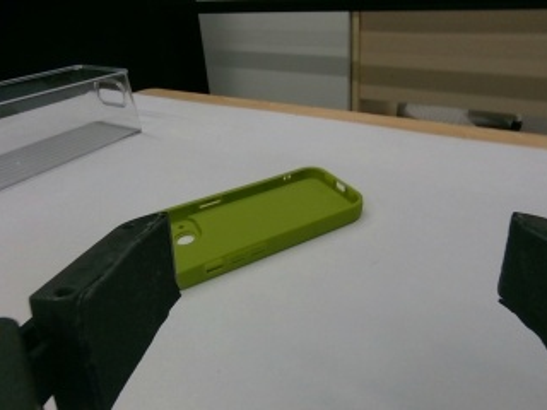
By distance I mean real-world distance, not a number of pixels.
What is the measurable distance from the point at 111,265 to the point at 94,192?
0.994 feet

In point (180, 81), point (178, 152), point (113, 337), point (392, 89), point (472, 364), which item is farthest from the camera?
point (180, 81)

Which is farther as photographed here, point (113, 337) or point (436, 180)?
point (436, 180)

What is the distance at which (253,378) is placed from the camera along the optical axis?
0.17m

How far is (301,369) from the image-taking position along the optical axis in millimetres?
171

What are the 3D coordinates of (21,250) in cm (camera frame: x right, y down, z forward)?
(-17.9, 3.2, 27.9)

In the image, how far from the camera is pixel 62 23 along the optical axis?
4.351ft

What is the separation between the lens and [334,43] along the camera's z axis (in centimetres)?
142.5

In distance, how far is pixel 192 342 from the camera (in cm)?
19.3

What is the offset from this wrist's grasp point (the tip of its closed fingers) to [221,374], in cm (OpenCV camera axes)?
(-4.2, 7.3, 6.4)

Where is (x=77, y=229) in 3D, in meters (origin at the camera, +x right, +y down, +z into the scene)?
(-0.148, 0.019, 0.294)

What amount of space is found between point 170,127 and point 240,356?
0.36 m

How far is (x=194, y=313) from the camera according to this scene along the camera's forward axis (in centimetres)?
21.0

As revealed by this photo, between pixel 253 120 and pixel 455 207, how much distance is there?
27.9 centimetres

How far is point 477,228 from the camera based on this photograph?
243mm

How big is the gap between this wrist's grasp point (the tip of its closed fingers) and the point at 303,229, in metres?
0.14

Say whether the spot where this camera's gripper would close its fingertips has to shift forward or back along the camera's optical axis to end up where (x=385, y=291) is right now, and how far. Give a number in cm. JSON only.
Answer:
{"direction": "forward", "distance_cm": 9.5}

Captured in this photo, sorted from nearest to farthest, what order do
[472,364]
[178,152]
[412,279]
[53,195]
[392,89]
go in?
1. [472,364]
2. [412,279]
3. [53,195]
4. [178,152]
5. [392,89]

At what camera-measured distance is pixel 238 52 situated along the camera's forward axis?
1693 millimetres

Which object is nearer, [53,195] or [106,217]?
[106,217]

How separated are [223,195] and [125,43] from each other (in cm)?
139.9

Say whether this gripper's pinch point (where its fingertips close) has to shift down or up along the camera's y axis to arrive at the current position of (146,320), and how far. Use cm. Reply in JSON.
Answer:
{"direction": "down", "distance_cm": 1.8}

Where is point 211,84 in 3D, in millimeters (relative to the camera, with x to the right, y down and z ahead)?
(-307, -601, 1880)

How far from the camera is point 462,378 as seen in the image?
0.516 ft

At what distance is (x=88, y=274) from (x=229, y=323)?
5.56 inches

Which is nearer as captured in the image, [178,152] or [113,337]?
[113,337]

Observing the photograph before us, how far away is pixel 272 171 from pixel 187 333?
7.19 inches
